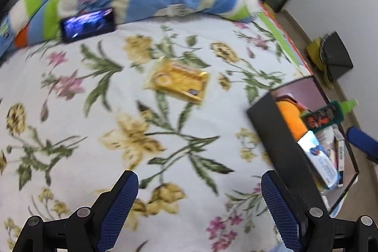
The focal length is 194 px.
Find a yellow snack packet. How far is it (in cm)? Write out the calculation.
Location: (177, 81)
Edges: (151, 70), (206, 88)
Span in the image = √((206 − 151)² + (88 − 70)²) = 58 px
Real span ≈ 14.2 cm
Depth = focal length × real span / span in the image = 194 × 14.2 / 58 = 47.5 cm
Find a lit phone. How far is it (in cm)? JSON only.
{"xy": [88, 25], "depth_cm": 40.6}
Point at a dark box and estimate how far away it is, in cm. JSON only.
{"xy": [284, 140], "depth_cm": 40.8}
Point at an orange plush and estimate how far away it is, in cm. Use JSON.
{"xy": [292, 116], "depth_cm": 41.5}
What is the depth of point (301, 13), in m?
1.67
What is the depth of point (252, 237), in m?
0.37
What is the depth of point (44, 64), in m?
0.37
